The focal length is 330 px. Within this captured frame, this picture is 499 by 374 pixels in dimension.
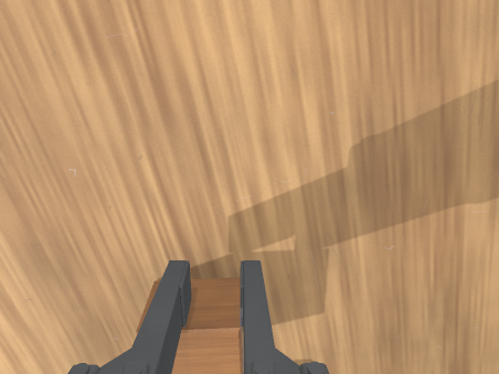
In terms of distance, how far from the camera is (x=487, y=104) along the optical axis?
0.496 ft

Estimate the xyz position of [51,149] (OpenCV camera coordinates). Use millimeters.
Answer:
(-90, -17, 151)

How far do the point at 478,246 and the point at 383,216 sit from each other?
57mm

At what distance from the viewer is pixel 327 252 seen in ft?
0.578

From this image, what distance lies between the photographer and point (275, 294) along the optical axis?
0.607 feet

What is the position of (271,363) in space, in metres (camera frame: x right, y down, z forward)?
(0.006, 0.050, 0.095)

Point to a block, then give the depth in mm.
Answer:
[209, 340], 146 mm

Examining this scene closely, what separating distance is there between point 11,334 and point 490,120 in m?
0.273

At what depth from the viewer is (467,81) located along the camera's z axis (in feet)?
0.483

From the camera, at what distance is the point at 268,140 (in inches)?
6.04

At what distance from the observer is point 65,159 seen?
0.153m

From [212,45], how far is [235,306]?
0.117 metres

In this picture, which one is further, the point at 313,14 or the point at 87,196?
the point at 87,196

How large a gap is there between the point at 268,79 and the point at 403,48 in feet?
0.189

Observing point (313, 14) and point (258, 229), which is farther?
point (258, 229)

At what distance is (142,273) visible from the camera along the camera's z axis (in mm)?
177

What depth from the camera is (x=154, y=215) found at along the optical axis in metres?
0.165
